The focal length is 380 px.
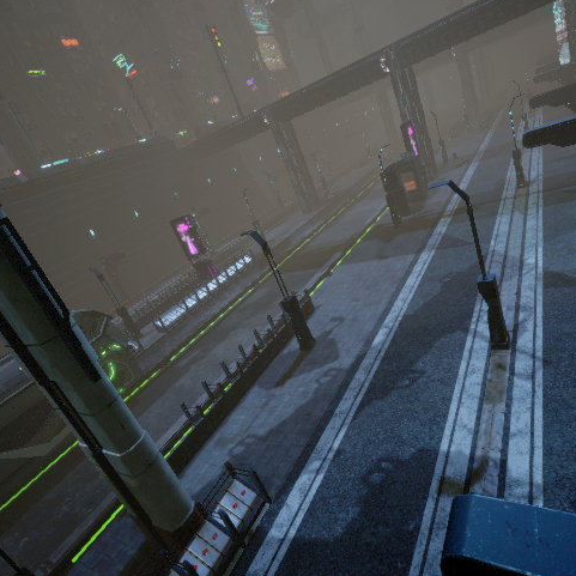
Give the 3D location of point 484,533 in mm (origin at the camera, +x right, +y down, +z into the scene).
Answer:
(1592, 1985, 3110)

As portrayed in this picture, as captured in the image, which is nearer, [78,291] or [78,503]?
[78,503]

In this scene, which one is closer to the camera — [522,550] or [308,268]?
[522,550]

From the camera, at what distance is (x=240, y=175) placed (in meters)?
54.9

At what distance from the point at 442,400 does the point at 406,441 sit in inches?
69.2

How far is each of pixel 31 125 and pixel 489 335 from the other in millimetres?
52145

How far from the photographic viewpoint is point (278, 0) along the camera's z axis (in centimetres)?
6695

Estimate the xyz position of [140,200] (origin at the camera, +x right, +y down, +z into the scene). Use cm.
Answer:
(-1595, -953, 4164)

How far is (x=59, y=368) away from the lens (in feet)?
24.9

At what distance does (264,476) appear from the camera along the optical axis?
11287 mm

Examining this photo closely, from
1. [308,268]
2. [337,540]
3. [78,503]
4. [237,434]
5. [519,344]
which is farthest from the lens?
[308,268]

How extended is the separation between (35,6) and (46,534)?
2193 inches

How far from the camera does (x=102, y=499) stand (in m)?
13.7

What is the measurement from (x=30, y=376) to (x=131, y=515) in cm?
460

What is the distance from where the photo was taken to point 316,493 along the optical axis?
10.0m

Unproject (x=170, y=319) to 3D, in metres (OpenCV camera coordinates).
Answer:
(-8.08, 2.11, 26.57)

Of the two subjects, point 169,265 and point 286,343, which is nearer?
point 286,343

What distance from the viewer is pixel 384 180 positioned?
2589 centimetres

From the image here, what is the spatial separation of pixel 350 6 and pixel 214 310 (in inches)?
2816

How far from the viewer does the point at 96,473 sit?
54.0 ft

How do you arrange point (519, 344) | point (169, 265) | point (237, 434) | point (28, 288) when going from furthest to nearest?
point (169, 265) > point (237, 434) > point (519, 344) > point (28, 288)

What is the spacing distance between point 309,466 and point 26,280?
27.6ft

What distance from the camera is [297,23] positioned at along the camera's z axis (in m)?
75.7
